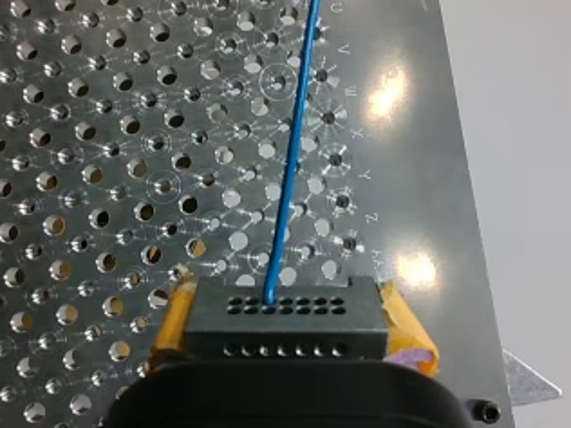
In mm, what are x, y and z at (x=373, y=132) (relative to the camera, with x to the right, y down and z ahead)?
(41, -38, 257)

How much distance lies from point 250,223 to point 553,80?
16.6cm

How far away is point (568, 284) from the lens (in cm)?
27.4

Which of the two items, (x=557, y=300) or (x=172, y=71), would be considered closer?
(x=172, y=71)

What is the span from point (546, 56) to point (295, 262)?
0.530 feet

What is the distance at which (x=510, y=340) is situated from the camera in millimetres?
272

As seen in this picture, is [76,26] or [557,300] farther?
[557,300]

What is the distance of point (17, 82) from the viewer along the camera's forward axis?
0.246m

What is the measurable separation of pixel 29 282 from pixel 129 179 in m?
0.063

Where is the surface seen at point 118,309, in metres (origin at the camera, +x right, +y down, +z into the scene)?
(-0.075, 0.043, 0.243)

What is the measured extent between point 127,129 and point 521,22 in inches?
7.79

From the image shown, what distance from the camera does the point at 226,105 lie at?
0.252 meters

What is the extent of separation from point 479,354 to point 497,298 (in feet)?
0.108

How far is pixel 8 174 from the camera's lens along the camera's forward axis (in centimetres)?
24.2

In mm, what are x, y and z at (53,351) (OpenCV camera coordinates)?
(-103, 61, 238)

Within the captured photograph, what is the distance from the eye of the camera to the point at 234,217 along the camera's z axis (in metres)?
0.249

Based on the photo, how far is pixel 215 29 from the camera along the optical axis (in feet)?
0.834

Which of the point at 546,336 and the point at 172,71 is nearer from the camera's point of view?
the point at 172,71

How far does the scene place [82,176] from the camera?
9.63 inches

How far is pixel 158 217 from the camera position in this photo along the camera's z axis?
24.6cm

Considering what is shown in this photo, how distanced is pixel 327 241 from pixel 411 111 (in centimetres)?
7.3
